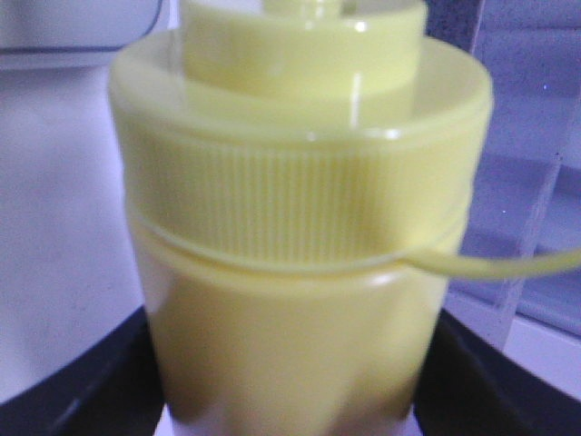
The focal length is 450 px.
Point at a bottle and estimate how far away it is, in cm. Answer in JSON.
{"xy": [301, 136], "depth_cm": 5.5}
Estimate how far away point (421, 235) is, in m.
0.076
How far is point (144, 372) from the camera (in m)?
0.087
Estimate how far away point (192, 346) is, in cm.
7.4
